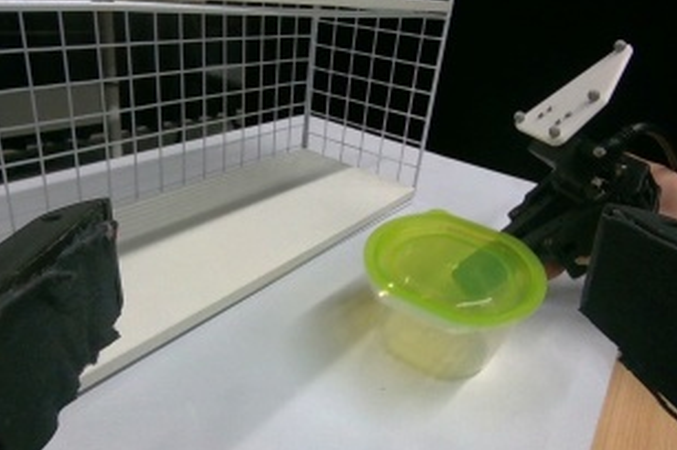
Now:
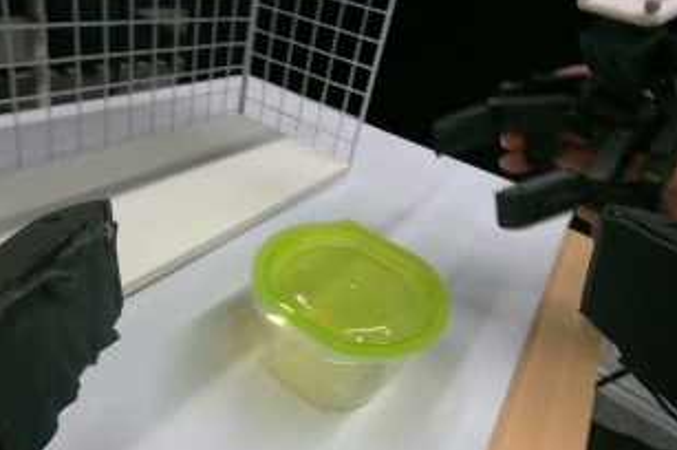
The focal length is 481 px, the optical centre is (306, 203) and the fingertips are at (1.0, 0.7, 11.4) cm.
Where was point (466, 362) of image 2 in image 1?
[569, 336]
